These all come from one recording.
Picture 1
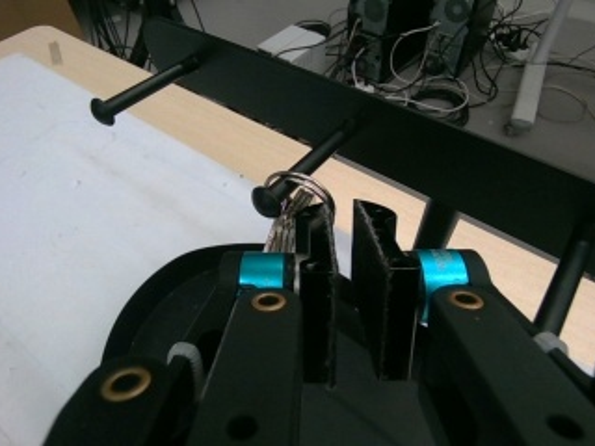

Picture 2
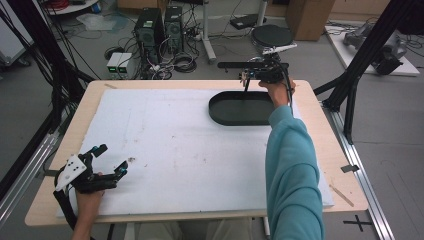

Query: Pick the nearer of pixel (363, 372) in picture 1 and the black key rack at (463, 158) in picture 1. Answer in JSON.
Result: {"result": "black key rack at (463, 158) in picture 1"}
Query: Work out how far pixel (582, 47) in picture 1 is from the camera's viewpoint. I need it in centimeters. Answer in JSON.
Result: {"result_cm": 164.9}
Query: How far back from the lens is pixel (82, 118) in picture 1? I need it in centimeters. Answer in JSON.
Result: {"result_cm": 42.1}
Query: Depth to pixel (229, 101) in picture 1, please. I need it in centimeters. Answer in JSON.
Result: {"result_cm": 14.5}
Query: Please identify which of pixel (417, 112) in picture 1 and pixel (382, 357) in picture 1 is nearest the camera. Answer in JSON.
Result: {"result": "pixel (382, 357) in picture 1"}
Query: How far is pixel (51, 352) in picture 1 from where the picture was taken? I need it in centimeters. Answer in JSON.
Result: {"result_cm": 26.9}
